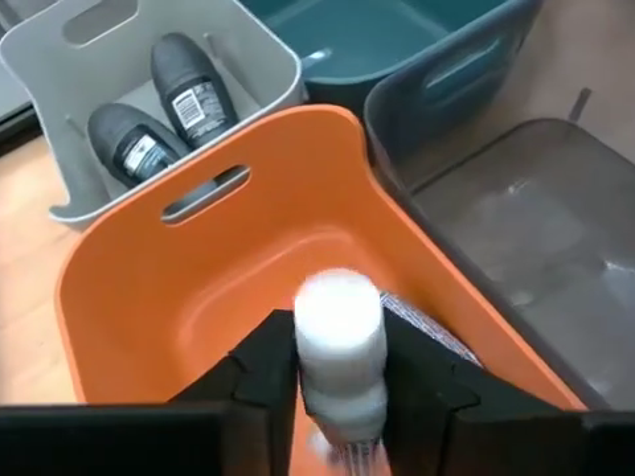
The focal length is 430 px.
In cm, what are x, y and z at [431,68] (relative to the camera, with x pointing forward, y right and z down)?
(19.7, 5.1, -7.7)

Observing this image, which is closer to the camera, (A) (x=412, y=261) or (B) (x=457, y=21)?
(A) (x=412, y=261)

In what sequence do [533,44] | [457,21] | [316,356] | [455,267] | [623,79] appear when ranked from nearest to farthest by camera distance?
[316,356], [455,267], [533,44], [623,79], [457,21]

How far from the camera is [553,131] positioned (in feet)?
0.837

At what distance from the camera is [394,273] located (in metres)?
0.211

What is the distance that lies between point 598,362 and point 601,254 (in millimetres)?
54

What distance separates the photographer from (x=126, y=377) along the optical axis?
0.174m

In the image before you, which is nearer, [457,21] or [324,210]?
[324,210]

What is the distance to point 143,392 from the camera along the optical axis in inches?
7.02

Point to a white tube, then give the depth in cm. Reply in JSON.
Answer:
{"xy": [339, 329], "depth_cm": 7.8}

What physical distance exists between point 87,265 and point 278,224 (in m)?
0.096

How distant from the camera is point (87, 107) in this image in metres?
0.307

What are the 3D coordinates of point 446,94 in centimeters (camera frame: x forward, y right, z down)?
(21.7, 6.3, -7.1)

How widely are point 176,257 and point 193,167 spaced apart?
0.158 ft

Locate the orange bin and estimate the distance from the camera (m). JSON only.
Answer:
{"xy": [179, 304], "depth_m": 0.220}

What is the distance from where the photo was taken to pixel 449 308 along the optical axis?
18.0cm

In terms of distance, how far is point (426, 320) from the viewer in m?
0.179

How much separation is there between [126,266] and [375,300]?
5.48 inches

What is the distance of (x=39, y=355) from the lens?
0.798ft
